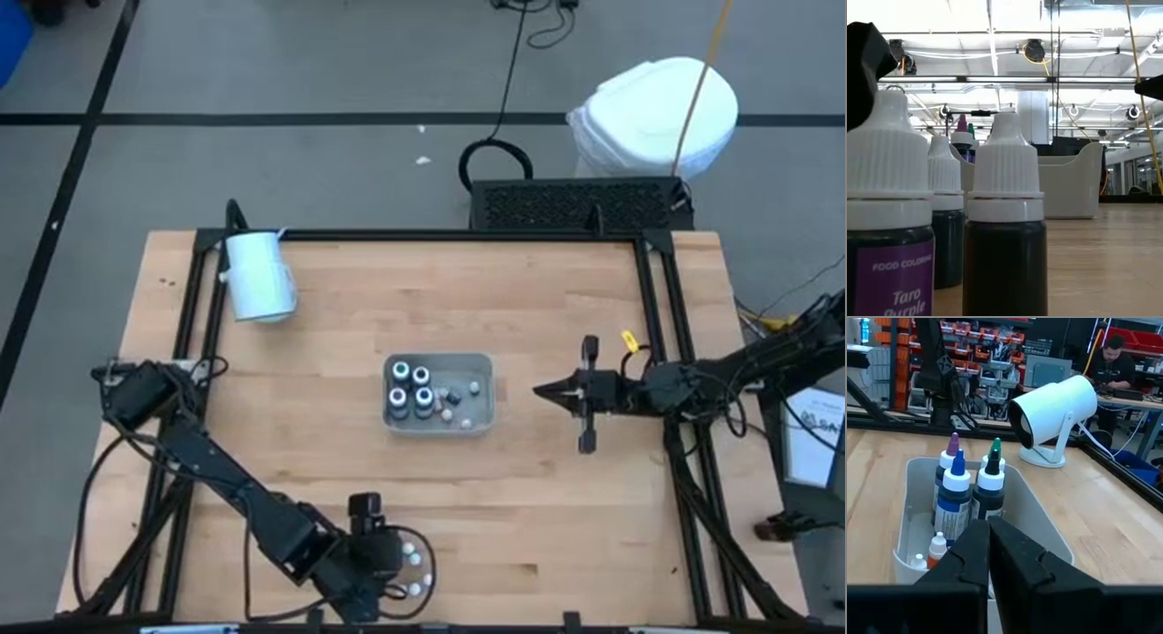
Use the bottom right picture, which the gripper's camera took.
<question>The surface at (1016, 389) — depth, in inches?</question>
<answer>89.2 inches</answer>
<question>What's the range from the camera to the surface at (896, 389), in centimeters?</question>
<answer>238.6 centimeters</answer>
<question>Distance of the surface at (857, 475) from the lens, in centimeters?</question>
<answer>43.2 centimeters</answer>
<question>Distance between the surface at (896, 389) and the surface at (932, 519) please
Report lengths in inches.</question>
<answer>92.6 inches</answer>
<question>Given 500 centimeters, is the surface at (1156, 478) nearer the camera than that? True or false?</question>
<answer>true</answer>
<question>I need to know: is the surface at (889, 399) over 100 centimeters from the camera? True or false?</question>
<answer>true</answer>
